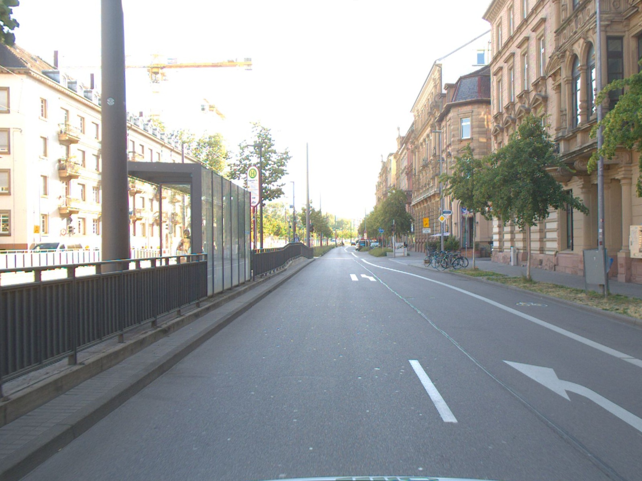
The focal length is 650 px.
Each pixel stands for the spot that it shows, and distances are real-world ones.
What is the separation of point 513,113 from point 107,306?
3376cm

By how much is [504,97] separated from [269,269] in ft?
74.5

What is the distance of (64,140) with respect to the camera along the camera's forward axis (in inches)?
2351

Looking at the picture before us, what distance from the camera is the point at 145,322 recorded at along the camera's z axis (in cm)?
885

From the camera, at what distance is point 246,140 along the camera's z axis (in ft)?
85.4

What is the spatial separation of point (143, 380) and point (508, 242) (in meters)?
35.1

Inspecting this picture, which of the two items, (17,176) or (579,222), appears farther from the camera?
(17,176)

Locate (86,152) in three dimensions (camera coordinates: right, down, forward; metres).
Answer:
(-23.36, -8.34, 65.77)

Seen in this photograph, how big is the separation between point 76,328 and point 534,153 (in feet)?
65.8

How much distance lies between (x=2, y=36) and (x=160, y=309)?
4.78 meters

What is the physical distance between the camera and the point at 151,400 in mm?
6380

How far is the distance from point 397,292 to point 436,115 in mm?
49304

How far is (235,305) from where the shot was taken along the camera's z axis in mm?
14416

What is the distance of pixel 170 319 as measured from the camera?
10.4m

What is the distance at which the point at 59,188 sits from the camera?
5961cm

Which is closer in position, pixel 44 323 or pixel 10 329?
pixel 10 329

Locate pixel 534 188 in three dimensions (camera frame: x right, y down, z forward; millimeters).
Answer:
(7451, -1712, 22299)

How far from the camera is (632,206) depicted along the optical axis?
21.5 m

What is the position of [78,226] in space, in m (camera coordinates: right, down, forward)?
(-23.36, -1.30, 63.83)

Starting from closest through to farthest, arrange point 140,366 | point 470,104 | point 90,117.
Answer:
point 140,366 → point 470,104 → point 90,117

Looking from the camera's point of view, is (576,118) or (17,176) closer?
(576,118)

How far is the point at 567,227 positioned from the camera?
1151 inches

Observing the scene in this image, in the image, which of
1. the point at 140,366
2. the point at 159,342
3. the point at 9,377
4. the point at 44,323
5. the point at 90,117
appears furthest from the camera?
the point at 90,117
